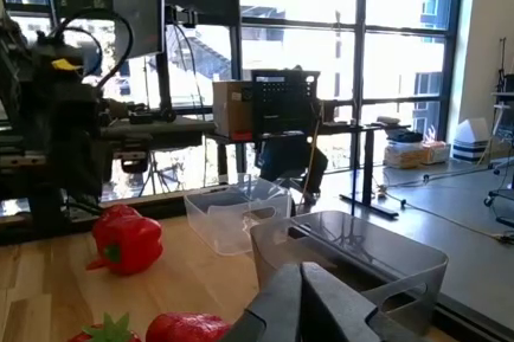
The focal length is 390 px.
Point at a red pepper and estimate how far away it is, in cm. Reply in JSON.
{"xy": [128, 233], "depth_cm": 51.7}
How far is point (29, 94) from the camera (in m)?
0.52
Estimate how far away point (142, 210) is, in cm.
76.5
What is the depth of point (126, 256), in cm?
51.7
